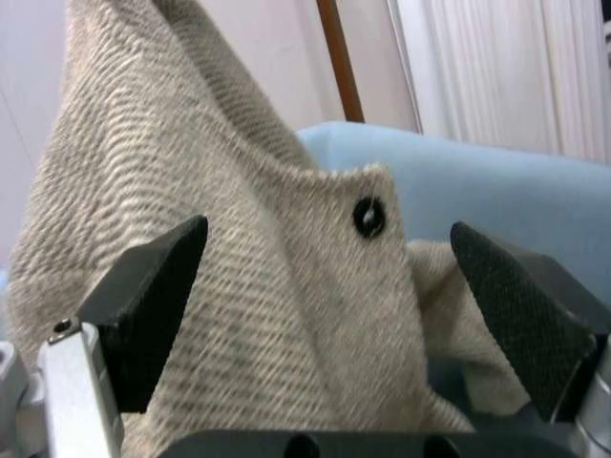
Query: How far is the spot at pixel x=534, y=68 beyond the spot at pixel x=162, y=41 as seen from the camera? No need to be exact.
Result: 26 inches
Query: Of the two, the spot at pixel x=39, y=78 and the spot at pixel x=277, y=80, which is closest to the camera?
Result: The spot at pixel x=39, y=78
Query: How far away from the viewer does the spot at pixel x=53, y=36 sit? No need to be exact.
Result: 24 inches
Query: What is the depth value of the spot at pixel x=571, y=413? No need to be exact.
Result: 3 inches
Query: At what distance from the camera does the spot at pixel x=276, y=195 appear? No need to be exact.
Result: 8 inches
